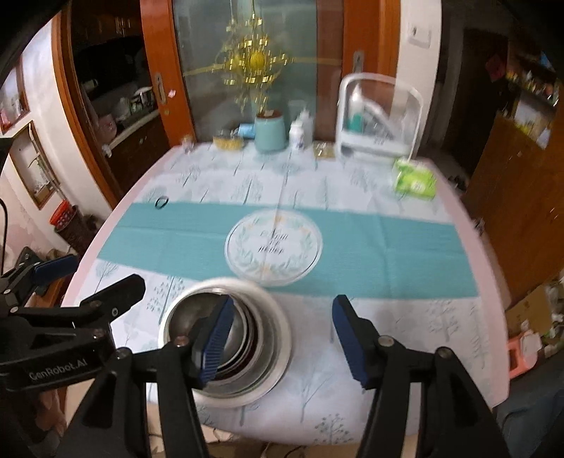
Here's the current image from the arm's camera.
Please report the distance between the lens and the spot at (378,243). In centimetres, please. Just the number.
43.7
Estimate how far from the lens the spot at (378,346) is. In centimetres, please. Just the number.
7.4
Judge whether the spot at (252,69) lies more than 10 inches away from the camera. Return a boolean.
True
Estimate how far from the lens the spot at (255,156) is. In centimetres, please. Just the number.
68.9
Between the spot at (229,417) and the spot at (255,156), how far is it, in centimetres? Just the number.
71.7
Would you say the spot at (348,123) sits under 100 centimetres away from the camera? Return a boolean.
True
